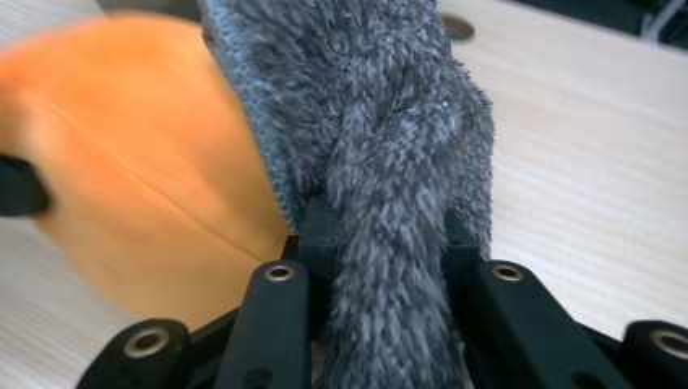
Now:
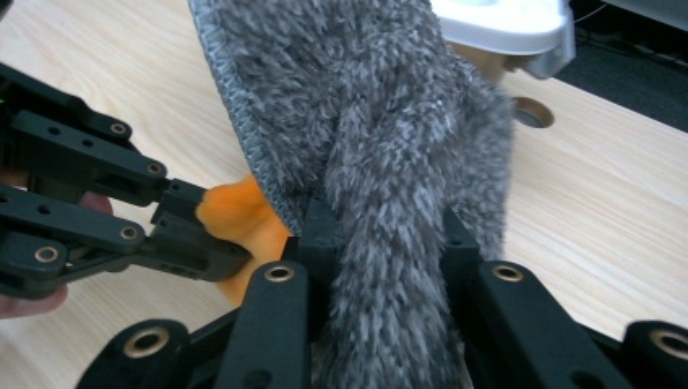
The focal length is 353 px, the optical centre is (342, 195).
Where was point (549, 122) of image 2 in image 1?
[469, 34]
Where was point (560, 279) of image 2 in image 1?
hidden
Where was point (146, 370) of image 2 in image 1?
on the gripper
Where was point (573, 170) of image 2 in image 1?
[496, 79]
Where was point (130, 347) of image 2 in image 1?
on the gripper
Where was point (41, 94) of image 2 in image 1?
moved
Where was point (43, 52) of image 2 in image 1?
out of view
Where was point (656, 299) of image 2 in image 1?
[584, 193]
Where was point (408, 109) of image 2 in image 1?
moved
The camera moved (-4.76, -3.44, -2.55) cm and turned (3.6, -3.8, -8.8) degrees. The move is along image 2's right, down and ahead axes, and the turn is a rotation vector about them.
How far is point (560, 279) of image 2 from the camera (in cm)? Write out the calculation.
Match in image 1: hidden, so can't triangulate
Depth ≈ 24.9 cm
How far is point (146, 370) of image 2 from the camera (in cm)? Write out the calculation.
Match in image 1: it moves with the camera, so can't triangulate
Depth ≈ 5.2 cm
